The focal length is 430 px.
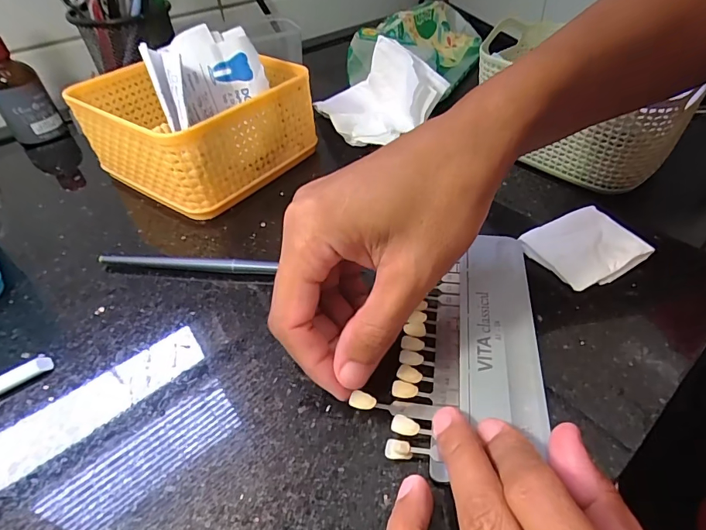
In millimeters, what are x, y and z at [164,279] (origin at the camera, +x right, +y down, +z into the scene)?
(-112, 9, 272)

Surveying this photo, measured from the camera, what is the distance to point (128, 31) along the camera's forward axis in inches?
16.42

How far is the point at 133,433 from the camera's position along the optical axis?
20.1 centimetres

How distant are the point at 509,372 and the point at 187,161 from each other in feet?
0.739

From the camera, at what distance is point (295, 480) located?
17.9 centimetres

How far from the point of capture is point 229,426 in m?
0.199

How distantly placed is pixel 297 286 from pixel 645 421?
16.2 centimetres

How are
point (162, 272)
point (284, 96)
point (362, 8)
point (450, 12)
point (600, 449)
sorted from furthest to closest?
1. point (362, 8)
2. point (450, 12)
3. point (284, 96)
4. point (162, 272)
5. point (600, 449)

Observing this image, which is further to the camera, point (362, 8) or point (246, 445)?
point (362, 8)

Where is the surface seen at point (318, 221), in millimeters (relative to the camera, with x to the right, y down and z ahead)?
(-13, -17, 170)

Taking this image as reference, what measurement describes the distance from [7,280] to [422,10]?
495 mm

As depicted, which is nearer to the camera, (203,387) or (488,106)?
(488,106)

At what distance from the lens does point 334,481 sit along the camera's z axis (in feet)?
0.580

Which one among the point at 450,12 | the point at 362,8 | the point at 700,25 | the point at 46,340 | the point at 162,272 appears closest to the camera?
the point at 700,25

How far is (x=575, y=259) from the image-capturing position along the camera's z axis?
0.791 feet

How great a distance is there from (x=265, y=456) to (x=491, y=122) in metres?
0.169

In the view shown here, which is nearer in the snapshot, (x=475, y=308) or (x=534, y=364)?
(x=534, y=364)

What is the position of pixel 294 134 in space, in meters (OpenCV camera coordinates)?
(-0.044, -0.101, 0.340)

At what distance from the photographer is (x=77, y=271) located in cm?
28.2

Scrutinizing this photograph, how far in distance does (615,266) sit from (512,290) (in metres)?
0.065

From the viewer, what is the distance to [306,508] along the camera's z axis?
171mm

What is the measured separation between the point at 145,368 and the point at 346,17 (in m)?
0.637

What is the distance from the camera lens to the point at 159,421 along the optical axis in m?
0.204
